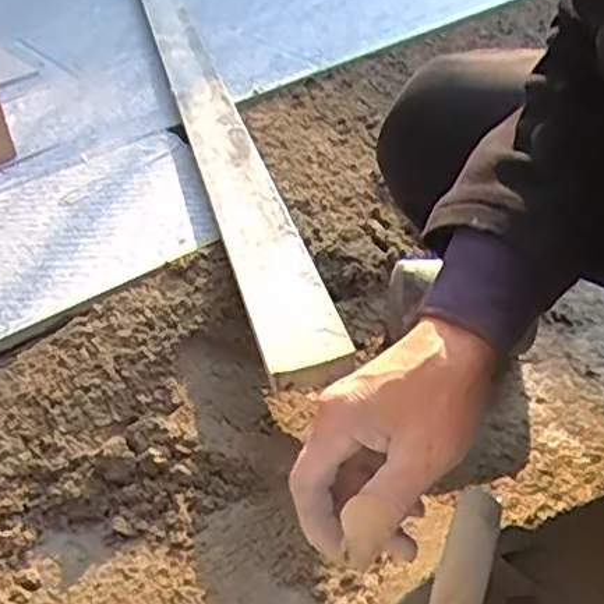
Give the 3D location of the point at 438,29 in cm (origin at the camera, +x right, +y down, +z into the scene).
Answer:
(23.2, -46.3, 133.5)

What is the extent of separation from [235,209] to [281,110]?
332mm

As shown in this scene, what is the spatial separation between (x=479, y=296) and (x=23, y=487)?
0.430 m

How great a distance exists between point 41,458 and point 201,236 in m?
0.316

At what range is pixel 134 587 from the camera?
597 mm

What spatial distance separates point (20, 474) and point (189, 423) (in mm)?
147

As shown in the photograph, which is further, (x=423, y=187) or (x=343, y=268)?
(x=343, y=268)

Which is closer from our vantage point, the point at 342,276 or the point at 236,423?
the point at 236,423

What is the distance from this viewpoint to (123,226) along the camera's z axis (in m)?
0.898

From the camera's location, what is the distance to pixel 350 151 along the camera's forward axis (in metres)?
1.026

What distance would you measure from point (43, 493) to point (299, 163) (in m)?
0.520

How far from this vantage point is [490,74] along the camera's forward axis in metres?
0.582

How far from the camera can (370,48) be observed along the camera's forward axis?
51.03 inches

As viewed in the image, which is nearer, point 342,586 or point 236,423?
point 342,586

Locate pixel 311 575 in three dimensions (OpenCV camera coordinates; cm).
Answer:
(0.7, 20.6, 60.0)

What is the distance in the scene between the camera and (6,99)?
1.164m

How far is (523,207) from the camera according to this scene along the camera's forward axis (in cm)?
44.2

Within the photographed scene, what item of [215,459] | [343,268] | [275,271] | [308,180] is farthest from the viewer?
[308,180]

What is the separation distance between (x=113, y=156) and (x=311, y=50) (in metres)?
0.430

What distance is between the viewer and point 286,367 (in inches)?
25.49

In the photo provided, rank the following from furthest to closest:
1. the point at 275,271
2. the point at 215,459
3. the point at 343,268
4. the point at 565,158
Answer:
the point at 343,268 > the point at 275,271 > the point at 215,459 > the point at 565,158

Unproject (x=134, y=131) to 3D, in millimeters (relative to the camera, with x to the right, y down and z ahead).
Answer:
(-238, -242, 1108)

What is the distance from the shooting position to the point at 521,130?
48.4 cm
